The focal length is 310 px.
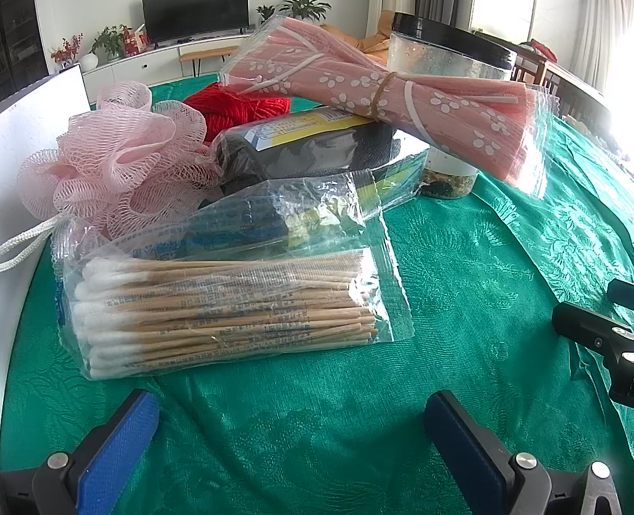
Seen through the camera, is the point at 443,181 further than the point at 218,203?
Yes

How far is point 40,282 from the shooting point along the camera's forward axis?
13.7 centimetres

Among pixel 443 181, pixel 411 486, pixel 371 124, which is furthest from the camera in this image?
pixel 443 181

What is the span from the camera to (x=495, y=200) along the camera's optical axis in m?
0.22

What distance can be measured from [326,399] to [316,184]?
3.35 inches

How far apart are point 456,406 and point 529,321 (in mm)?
89

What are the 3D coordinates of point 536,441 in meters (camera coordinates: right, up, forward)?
(0.101, -0.076, 0.096)

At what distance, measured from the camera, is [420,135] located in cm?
12.8

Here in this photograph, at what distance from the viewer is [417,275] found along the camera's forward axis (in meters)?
0.16

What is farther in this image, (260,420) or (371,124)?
(371,124)

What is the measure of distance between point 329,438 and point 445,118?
0.439 ft

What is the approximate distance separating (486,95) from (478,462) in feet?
0.45

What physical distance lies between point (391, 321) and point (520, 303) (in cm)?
8.7

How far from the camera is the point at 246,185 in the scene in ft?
0.41

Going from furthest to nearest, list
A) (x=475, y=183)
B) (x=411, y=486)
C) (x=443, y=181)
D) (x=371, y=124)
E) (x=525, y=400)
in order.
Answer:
(x=475, y=183), (x=443, y=181), (x=371, y=124), (x=525, y=400), (x=411, y=486)

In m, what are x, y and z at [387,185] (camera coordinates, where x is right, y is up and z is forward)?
(0.038, 0.040, 0.164)

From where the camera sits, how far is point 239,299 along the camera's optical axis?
106 millimetres

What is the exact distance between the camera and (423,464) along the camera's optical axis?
9.2cm

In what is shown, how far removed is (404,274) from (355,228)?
0.137 ft

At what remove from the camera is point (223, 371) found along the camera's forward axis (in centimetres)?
11.3

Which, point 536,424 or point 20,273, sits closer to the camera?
point 536,424

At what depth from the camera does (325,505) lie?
0.264ft

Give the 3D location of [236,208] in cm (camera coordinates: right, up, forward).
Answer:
(-2.9, 1.8, 11.2)
